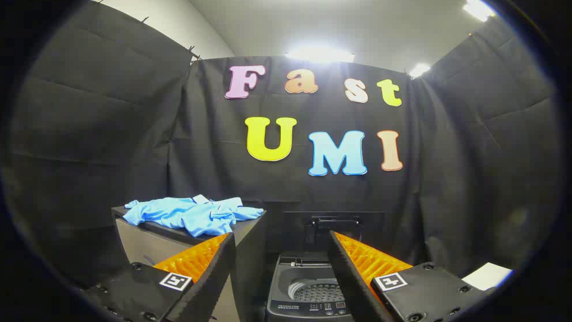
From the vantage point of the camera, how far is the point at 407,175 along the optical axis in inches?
42.52

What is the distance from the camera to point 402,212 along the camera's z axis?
1042mm

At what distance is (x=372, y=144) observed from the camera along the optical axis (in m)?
1.119

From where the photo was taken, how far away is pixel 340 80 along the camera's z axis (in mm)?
1216

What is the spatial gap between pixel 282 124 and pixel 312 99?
0.295 meters

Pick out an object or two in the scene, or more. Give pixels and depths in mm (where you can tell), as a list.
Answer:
- grey cabinet (155, 245): 288 mm
- light blue clothes (195, 214): 359 mm
- grey washing machine (311, 306)

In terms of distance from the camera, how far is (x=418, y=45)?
5.206 ft

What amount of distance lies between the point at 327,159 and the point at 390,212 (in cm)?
59.7

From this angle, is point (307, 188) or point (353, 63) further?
point (353, 63)

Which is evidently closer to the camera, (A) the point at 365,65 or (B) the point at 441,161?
(B) the point at 441,161

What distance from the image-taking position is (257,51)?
2.288m

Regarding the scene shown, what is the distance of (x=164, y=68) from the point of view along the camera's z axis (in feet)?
2.822

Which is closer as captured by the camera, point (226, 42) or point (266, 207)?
point (266, 207)

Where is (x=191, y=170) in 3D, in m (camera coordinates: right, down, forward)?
(-0.559, 0.070, 1.001)

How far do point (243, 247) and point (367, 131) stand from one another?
1108mm

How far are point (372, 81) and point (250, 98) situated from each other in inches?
37.66

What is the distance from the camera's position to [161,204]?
0.426 metres

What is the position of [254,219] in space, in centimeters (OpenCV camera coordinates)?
(-8.7, 18.2, 47.8)
